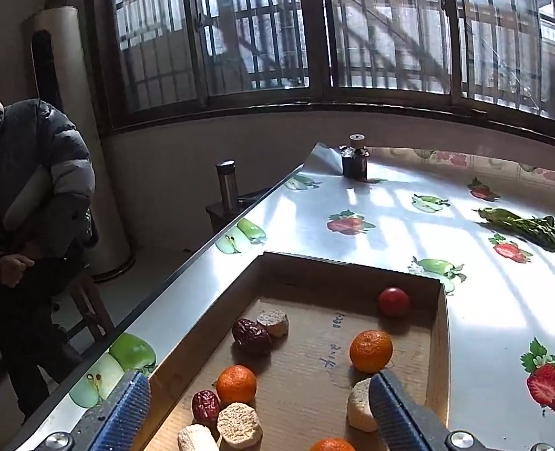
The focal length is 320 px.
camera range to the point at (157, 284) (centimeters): 169.0
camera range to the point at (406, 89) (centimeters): 130.7
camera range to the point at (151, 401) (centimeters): 20.2
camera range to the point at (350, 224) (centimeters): 49.9
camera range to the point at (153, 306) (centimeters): 30.4
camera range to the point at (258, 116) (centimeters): 144.3
